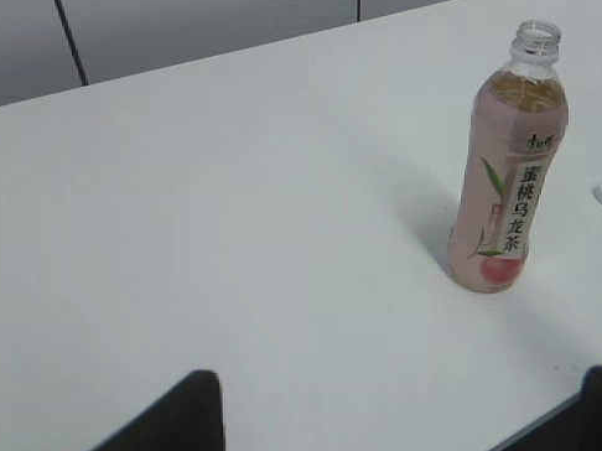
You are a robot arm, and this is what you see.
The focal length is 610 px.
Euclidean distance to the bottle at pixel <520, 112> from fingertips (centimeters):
24
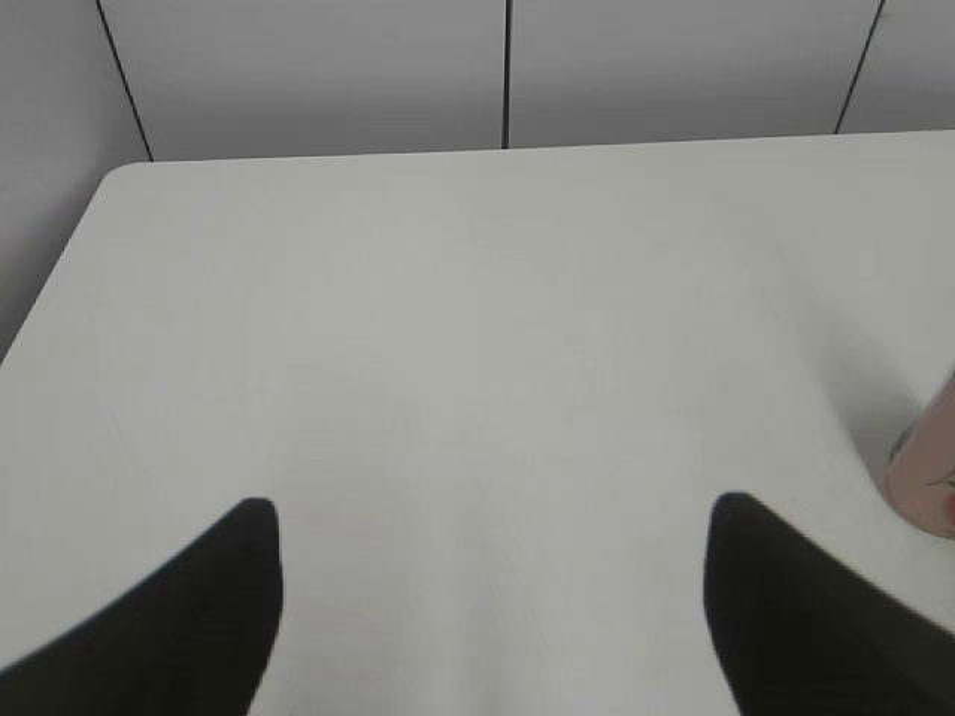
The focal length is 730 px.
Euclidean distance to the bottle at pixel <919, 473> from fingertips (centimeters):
32
